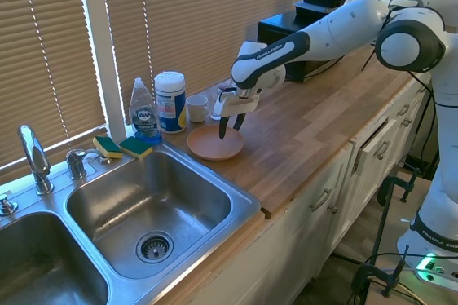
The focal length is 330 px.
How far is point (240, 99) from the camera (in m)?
1.101
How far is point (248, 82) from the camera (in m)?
0.921
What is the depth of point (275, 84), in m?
0.987
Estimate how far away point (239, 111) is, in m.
1.121
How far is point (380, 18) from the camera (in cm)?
71.6
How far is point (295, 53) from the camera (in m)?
0.821
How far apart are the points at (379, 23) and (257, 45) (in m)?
0.361
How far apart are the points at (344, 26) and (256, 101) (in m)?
0.461
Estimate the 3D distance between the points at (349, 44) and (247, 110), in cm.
45.1
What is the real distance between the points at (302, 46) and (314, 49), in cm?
3.1
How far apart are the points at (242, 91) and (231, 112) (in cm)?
7.9
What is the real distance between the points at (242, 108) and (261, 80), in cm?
21.3
